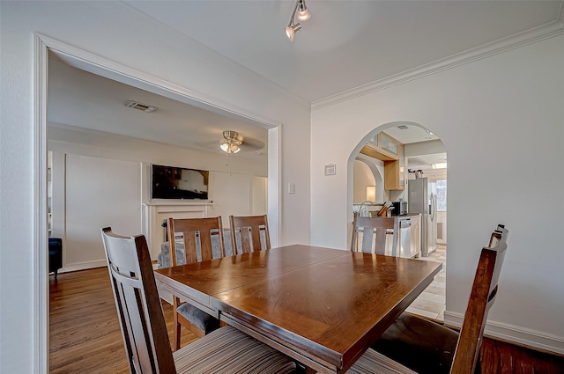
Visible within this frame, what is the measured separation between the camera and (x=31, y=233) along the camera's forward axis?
53.2 inches

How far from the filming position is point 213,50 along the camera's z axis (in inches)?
88.4

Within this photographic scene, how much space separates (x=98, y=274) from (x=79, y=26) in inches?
157

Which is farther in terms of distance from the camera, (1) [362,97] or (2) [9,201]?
(1) [362,97]

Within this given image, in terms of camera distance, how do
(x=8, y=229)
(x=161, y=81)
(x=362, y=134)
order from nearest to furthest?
(x=8, y=229) → (x=161, y=81) → (x=362, y=134)

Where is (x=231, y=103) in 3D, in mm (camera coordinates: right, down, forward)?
(-480, -793, 2414)

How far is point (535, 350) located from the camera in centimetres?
192

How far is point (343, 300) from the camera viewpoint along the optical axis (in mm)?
974

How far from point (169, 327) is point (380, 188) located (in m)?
4.65

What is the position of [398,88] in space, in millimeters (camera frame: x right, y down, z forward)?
(1248, -1055, 2727)

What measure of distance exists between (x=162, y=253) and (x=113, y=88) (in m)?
1.97

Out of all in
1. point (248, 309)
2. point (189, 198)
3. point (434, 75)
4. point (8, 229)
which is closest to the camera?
point (248, 309)

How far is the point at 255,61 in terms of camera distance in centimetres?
240

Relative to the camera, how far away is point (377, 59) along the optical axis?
2381mm

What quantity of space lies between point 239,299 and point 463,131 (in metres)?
2.45

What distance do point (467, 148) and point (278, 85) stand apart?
1.97 metres

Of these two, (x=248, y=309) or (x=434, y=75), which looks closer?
(x=248, y=309)

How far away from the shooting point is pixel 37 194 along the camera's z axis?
1.38m

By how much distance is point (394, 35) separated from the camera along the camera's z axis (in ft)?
6.69

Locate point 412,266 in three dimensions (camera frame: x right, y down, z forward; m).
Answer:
(0.76, 0.46, 1.48)

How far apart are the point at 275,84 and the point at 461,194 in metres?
2.16

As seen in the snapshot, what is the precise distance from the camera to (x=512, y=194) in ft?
6.85

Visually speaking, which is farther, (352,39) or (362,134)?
(362,134)
